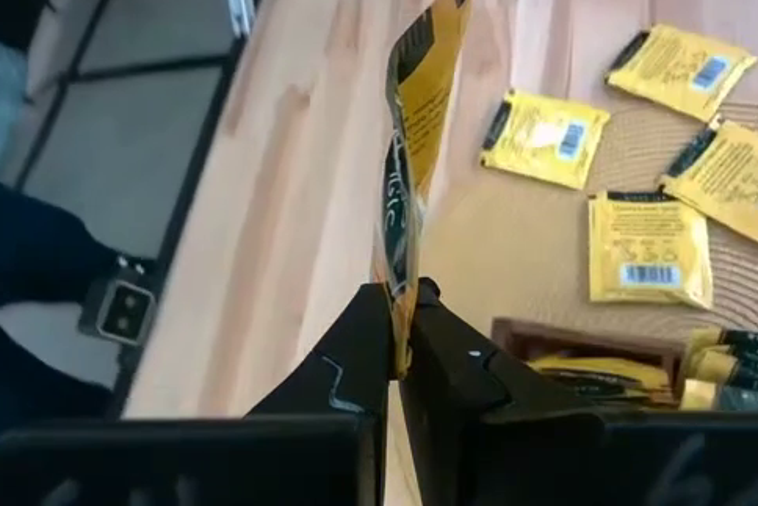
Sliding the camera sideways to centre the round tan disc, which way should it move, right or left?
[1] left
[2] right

2

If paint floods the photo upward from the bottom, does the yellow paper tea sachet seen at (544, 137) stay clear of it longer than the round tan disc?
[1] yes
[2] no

1

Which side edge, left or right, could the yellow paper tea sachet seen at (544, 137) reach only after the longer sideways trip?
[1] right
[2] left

2

